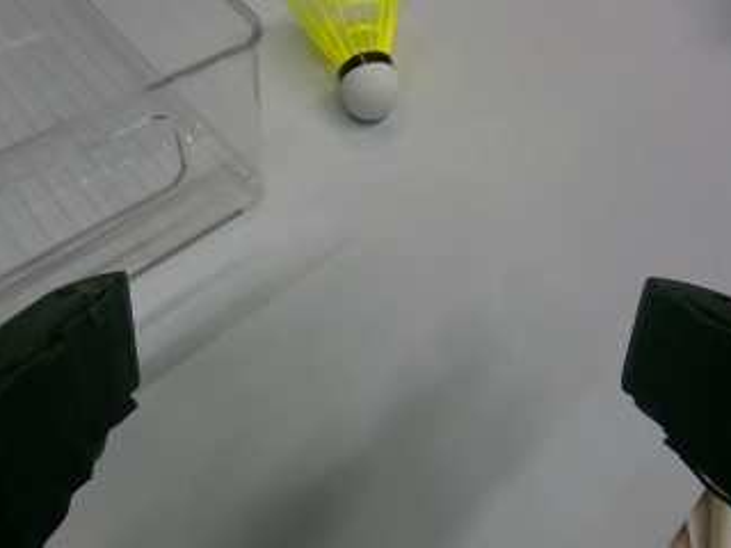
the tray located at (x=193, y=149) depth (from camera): 215 mm.
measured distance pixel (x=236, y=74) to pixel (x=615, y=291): 172 mm.
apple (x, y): Not in the image.
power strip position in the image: No power strip in this image.
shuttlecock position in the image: (x=364, y=46)
